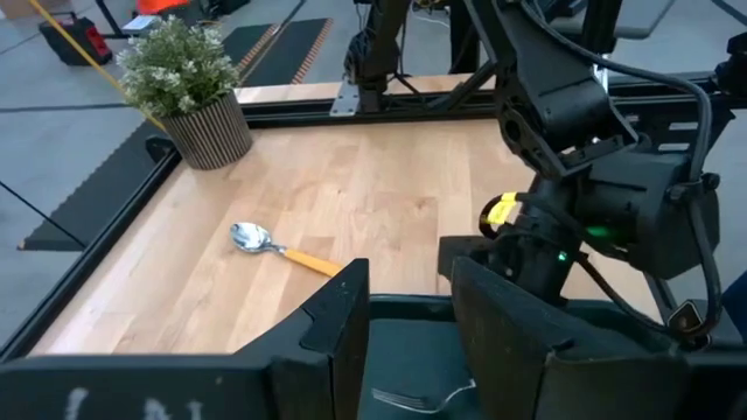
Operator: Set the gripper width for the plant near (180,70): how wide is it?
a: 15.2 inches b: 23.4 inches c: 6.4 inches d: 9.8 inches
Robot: c: 6.4 inches
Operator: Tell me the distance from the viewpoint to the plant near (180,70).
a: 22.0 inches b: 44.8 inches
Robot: a: 22.0 inches
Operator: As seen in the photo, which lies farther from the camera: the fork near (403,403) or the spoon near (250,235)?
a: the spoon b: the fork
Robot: a: the spoon
